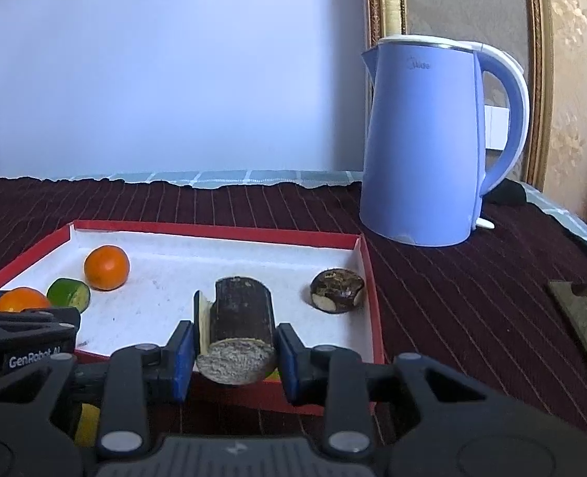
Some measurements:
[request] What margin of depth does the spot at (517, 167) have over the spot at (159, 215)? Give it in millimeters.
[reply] 254 mm
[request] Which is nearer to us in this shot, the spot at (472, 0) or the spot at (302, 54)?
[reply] the spot at (472, 0)
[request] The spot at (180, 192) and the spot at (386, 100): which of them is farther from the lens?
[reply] the spot at (180, 192)
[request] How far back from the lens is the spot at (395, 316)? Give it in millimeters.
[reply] 312 mm
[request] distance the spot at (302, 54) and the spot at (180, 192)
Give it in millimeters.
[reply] 467 mm
